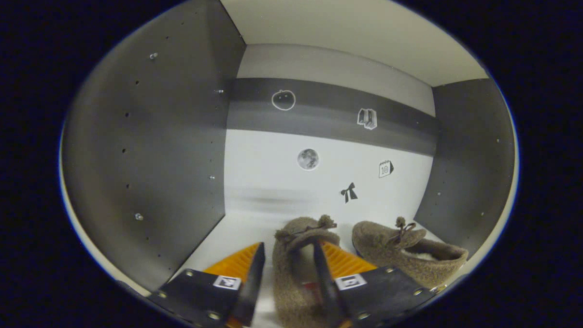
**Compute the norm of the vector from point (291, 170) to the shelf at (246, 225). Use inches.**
6.6

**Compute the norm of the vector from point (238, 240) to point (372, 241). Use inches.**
9.1

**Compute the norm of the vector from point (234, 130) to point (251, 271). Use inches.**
10.8

